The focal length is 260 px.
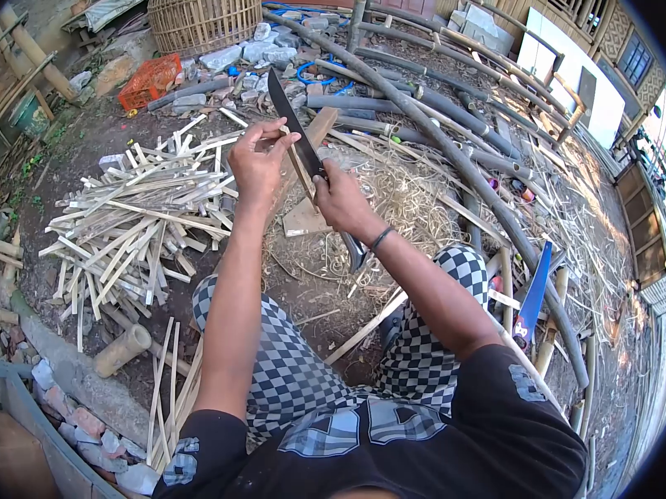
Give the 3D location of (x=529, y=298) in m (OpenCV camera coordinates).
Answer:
(0.769, 0.192, 0.767)

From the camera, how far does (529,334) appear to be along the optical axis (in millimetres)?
775

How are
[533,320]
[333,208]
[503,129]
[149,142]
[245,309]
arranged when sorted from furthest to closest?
[503,129], [149,142], [533,320], [333,208], [245,309]

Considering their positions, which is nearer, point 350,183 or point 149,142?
point 350,183

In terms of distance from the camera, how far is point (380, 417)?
0.899 feet

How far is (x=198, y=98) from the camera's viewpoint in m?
0.998

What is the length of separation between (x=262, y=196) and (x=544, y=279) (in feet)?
3.440

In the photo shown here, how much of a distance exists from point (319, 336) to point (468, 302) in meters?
0.503

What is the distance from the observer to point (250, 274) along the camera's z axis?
0.336 meters

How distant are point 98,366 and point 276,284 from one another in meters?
0.675

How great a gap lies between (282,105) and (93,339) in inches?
38.31

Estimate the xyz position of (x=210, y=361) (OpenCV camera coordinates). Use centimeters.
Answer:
(-16.4, 15.3, 29.5)

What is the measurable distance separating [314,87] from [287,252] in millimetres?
885

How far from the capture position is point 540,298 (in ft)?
2.484

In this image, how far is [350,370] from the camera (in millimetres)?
707

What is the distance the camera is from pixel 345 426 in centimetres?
26.4

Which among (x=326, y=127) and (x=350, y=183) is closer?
(x=350, y=183)

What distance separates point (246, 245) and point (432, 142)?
945mm

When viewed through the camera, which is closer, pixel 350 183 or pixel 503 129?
pixel 350 183

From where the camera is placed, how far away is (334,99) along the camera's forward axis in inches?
42.19

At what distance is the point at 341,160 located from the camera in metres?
0.954

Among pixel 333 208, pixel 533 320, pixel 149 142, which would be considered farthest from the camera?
pixel 149 142

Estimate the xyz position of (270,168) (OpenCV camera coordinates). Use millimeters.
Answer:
(-87, -115, 343)
